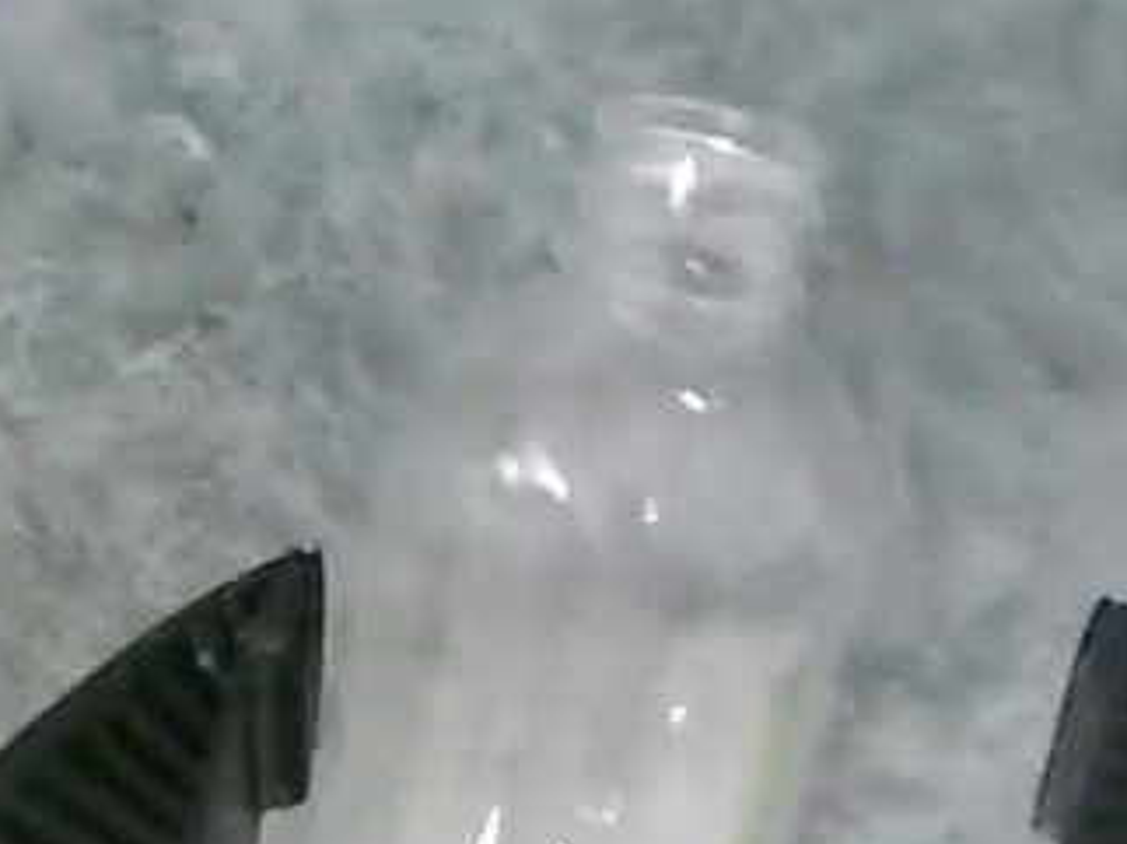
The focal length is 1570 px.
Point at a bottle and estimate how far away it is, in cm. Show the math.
Pixel: (628, 530)
Edge pixels: (356, 587), (806, 751)
Span in pixels = √((806 − 356)² + (751 − 587)²) = 479 px
Real span ≈ 5.2 cm
Distance = focal length × real span ÷ span in pixels = 1570 × 5.2 ÷ 479 = 17.0 cm
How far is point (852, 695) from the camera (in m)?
0.17
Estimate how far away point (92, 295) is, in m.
0.15
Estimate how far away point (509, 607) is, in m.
0.16
